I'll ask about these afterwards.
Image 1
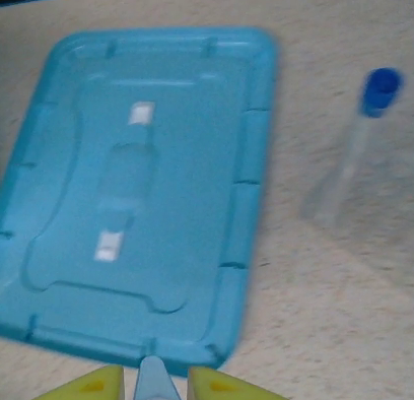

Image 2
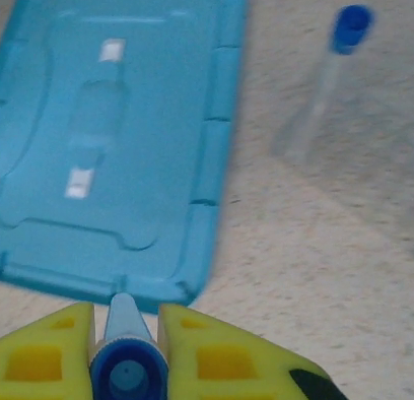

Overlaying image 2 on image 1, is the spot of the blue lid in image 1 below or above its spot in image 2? below
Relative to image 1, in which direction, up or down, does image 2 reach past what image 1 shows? down
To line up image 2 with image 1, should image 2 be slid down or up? down
